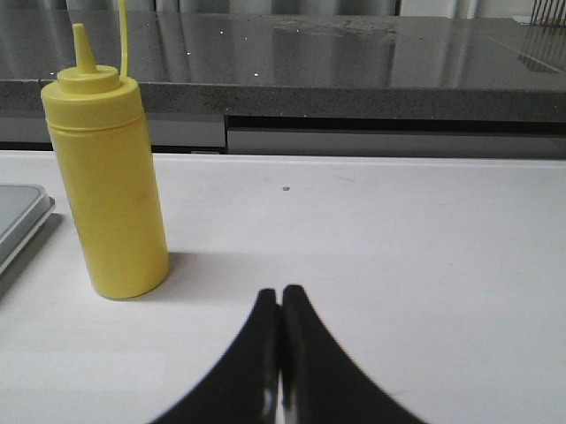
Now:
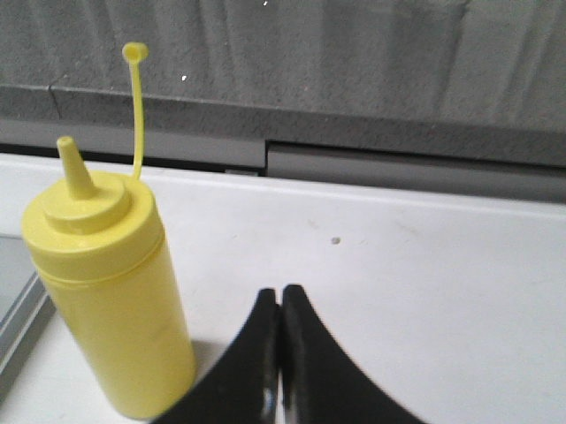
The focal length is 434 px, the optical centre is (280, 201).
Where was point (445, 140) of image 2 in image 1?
[369, 105]
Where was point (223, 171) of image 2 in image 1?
[189, 152]
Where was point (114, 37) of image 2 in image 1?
hidden
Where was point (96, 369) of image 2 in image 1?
[89, 235]
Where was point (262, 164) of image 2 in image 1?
[223, 144]
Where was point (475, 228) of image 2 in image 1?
[401, 175]
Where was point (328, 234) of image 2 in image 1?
[279, 185]
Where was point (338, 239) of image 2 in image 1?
[288, 188]
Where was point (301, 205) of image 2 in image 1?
[257, 168]
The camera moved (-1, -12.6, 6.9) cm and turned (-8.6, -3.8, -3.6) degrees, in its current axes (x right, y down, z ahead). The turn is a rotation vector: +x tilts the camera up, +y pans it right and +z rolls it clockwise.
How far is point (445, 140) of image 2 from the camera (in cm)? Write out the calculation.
Match in image 1: (369, 105)
Lens distortion: small
Corrected for the turn = (369, 105) rotated by (8.6, 3.8, 3.6) degrees = (413, 39)
Disparity in y = 39 - 140 = -101 px
Pixels from centre = 39 - 201 = -162 px
Depth = (focal length × move down - pixels from centre × move ahead) / disparity = (434 × (-12.6) - (-162) × 6.9) / (-101) = (-5468.4 - (-1117.8)) / (-101) = -4350.6 / (-101) = 43.1 cm
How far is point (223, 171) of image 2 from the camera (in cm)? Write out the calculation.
Match in image 1: (189, 152)
Lens distortion: small
Corrected for the turn = (189, 152) rotated by (8.6, 3.8, 3.6) degrees = (222, 80)
Disparity in y = 80 - 171 = -91 px
Pixels from centre = 80 - 201 = -121 px
Depth = (focal length × move down - pixels from centre × move ahead) / disparity = (434 × (-12.6) - (-121) × 6.9) / (-91) = (-5468.4 - (-834.9)) / (-91) = -4633.5 / (-91) = 50.9 cm
